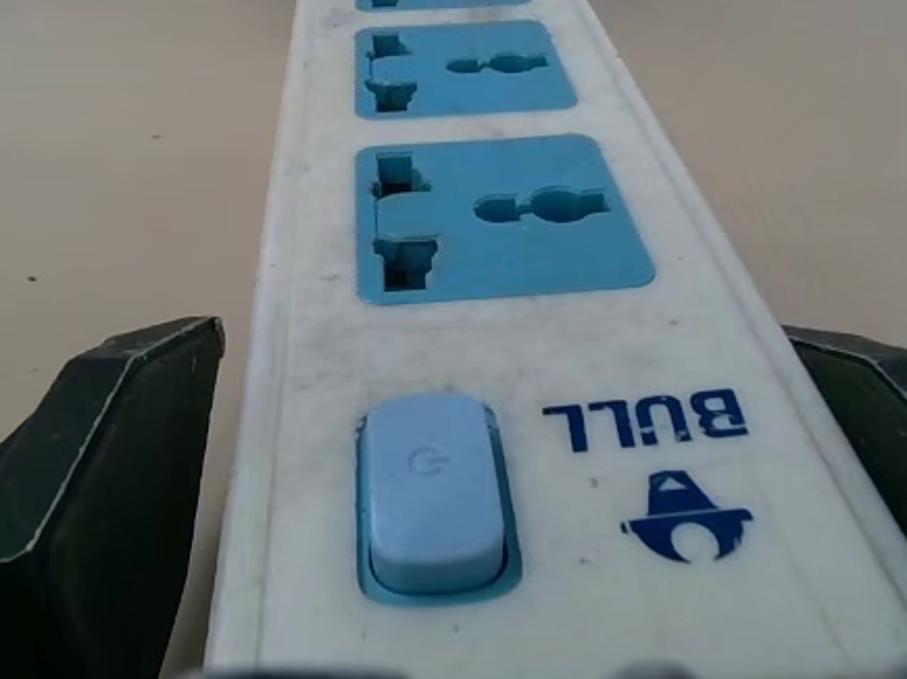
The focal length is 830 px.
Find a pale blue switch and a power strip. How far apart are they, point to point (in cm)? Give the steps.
Pale blue switch: at (432, 515), depth: about 6.6 cm
Power strip: at (545, 459), depth: about 7.3 cm
Gap across the image: about 1.1 cm
Depth gap = 7.3 - 6.6 = 0.7 cm
Straight-line distance = sqrt(gap across the image^2 + depth gap^2) = sqrt(1.1^2 + 0.7^2) = 1.3 cm
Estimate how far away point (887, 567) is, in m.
0.062
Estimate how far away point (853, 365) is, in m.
0.082
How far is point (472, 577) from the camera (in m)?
0.065
